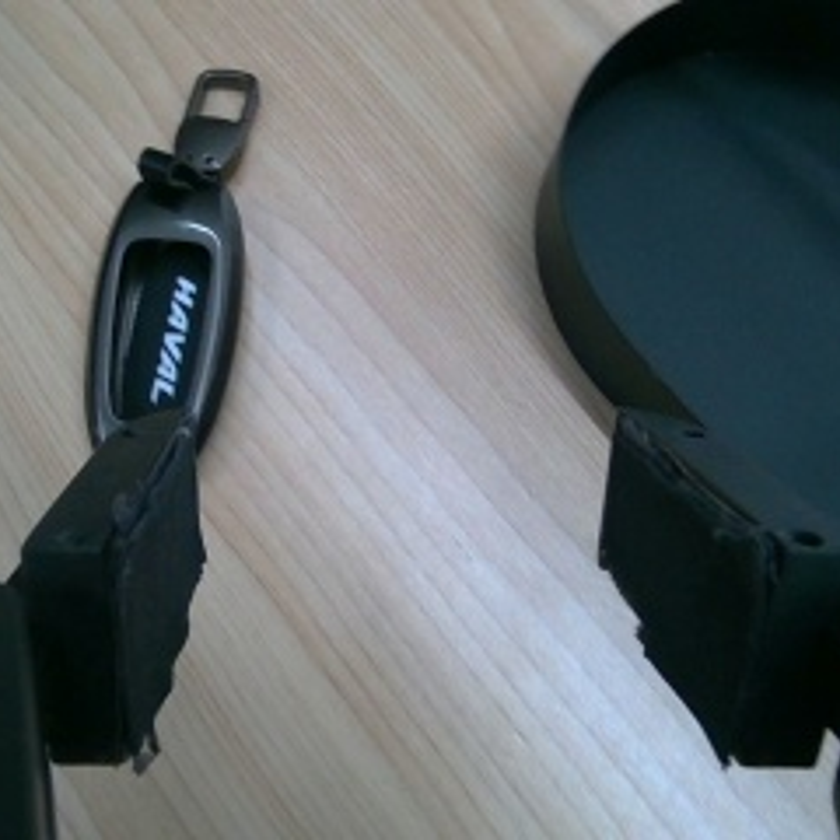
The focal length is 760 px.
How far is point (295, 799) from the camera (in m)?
0.187
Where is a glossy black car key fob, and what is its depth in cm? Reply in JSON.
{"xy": [166, 306], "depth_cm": 21.0}
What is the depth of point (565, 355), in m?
0.223
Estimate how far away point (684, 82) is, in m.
0.251
